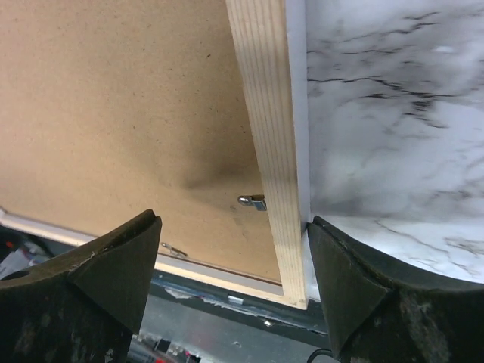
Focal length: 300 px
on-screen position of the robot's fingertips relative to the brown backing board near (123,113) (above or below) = Below
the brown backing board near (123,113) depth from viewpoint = 13.9 centimetres
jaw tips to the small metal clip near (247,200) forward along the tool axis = 1.1 centimetres
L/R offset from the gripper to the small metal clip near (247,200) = Right by 0.8 centimetres
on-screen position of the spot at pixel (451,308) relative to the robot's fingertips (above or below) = Below
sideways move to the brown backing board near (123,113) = Left by 5.1 centimetres
